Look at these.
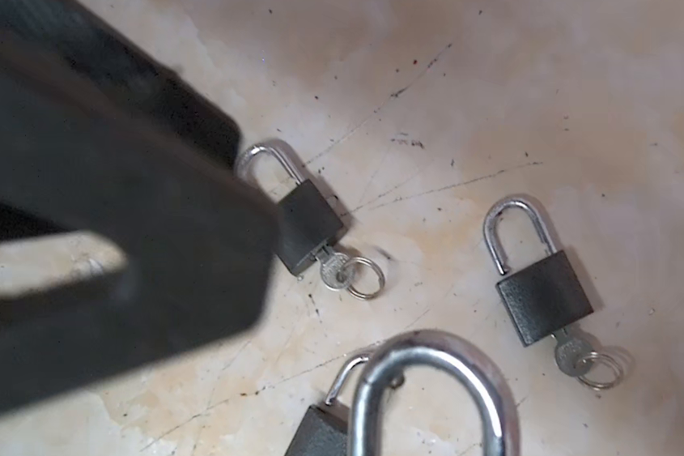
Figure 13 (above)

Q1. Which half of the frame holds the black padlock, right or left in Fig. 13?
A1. Right

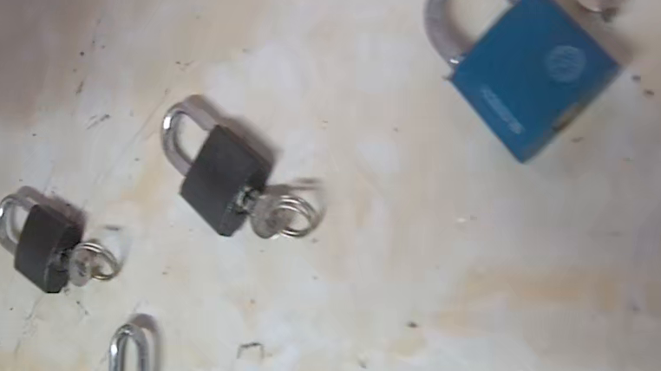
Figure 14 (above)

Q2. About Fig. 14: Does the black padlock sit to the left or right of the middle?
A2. Left

